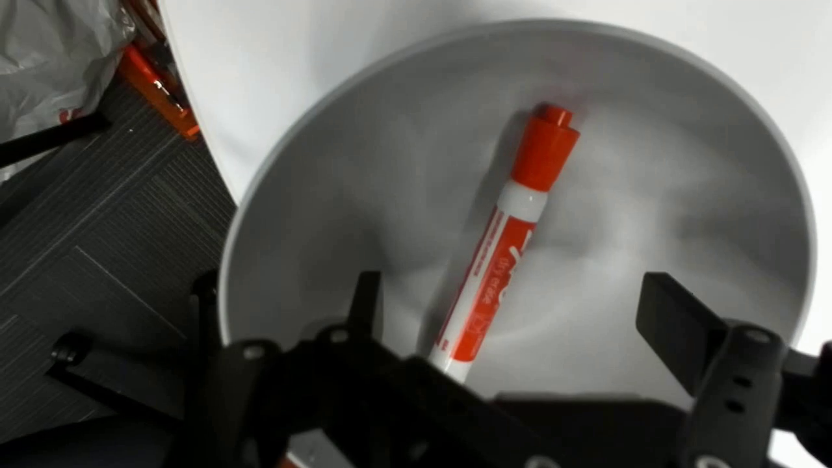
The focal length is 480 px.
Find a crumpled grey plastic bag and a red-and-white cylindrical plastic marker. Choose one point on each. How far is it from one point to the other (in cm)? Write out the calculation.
Crumpled grey plastic bag: pixel (54, 62), depth ≈ 71.7 cm
Red-and-white cylindrical plastic marker: pixel (497, 270), depth ≈ 17.9 cm
Gap across the image ≈ 63.8 cm
Depth gap = 71.7 - 17.9 = 53.8 cm
Straight-line distance = sqrt(gap across the image^2 + depth gap^2) = sqrt(63.8^2 + 53.8^2) = 83.5 cm
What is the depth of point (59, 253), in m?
1.018
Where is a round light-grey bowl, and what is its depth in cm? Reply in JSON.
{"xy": [403, 149], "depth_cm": 17.0}
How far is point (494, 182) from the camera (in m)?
0.184
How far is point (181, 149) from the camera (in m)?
0.931
